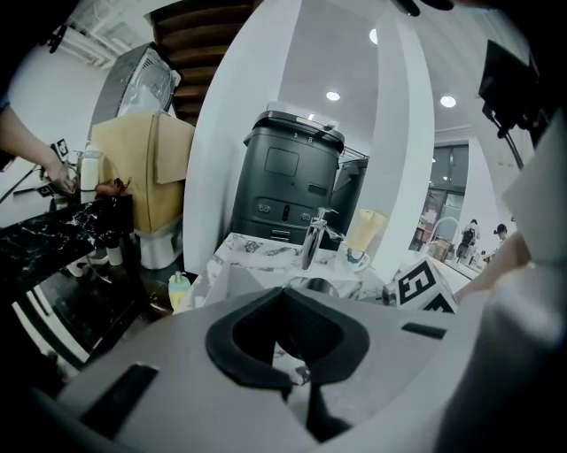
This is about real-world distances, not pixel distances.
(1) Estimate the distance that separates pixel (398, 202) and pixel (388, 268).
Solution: About 29.2 cm.
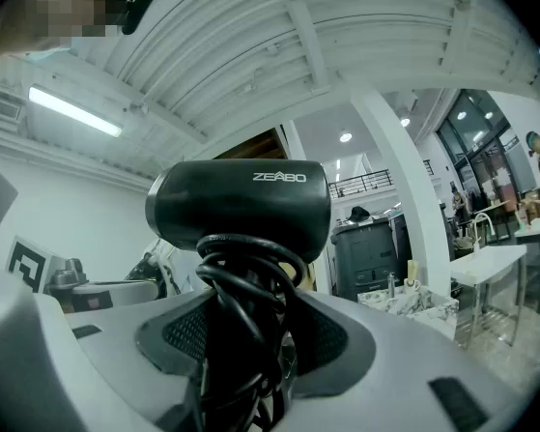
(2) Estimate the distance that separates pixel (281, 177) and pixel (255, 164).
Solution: About 2.1 cm.
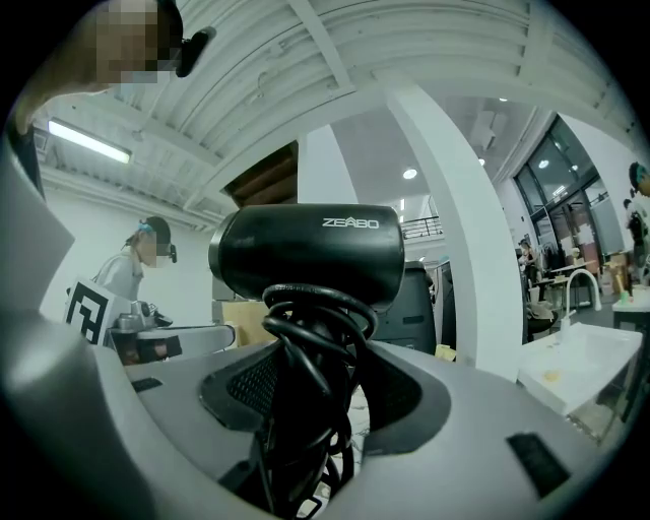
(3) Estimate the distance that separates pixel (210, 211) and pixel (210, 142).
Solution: About 117.7 cm.
